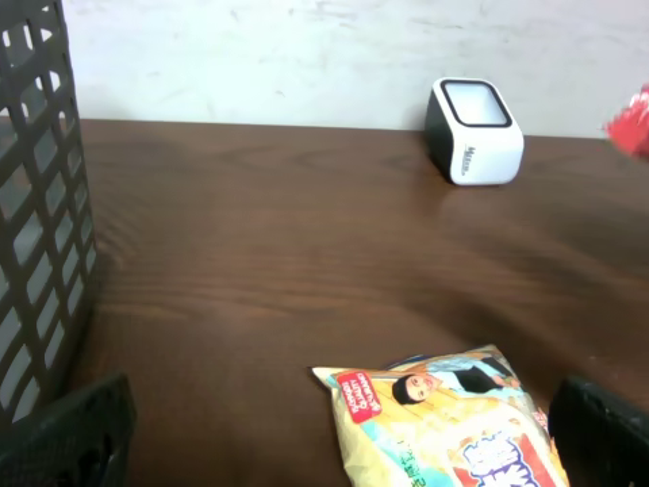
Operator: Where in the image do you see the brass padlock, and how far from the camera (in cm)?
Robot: I can't tell, because I don't see any brass padlock.
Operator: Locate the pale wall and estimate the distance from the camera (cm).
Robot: (310, 54), 54.4 centimeters
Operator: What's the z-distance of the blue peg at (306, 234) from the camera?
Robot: I don't see a blue peg.
